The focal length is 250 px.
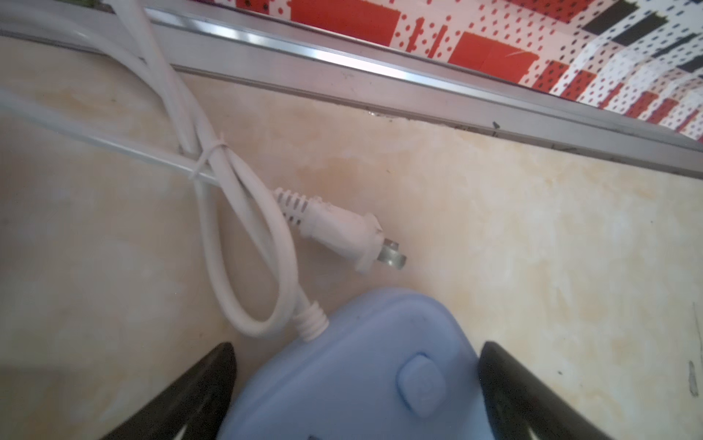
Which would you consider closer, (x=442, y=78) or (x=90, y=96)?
(x=90, y=96)

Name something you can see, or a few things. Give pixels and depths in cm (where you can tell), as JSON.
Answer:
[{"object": "two-prong plug", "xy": [342, 232]}, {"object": "blue power strip", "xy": [353, 366], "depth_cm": 7.9}]

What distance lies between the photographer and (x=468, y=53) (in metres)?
0.185

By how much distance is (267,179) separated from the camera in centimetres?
11.1

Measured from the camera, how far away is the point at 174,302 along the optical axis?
0.094 metres

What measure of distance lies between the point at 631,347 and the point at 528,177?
0.427 ft

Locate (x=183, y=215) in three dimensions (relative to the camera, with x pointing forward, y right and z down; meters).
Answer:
(0.099, -0.070, -0.001)

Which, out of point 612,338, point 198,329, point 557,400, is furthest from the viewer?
point 612,338

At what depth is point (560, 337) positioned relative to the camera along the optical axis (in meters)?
0.150

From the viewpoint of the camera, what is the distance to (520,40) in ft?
0.590

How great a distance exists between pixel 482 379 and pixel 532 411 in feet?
0.087

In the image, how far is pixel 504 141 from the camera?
0.161m

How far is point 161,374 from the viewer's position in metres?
0.089

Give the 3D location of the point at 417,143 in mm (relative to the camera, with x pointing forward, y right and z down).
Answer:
(140, 34, -39)

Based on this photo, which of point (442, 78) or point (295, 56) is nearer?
point (295, 56)

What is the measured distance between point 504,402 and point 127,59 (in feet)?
0.591

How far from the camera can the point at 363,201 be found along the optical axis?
0.124m

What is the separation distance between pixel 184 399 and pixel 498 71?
0.261 meters
